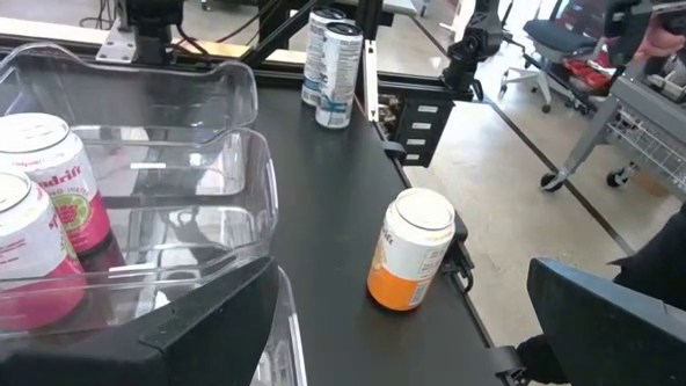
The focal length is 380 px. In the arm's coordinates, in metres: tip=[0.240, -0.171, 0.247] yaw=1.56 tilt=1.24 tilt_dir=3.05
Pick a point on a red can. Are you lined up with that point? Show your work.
Red can: pixel (42, 282)
Spot straight below the gripper: below the image
Offset right in the image ≈ -0.213 m
Offset up in the image ≈ 0.101 m
Image right, in the arm's axes = (cos(yaw), sin(yaw)) = (cos(1.56), sin(1.56)) = (0.011, 1.000)
Image up, in the arm's axes = (-sin(yaw), cos(yaw)) = (-1.000, 0.011)
Move = offset right × image right + offset up × image up = -0.213 × (0.011, 1.000) + 0.101 × (-1.000, 0.011) = (-0.103, -0.212) m
Target = tip + move = (0.240, -0.171) + (-0.103, -0.212) = (0.137, -0.383) m
Length of the move = √((-0.103)² + (-0.212)²) = 0.236 m
Lined up (within 0.02 m)? 0.236 ≥ 0.02, so no
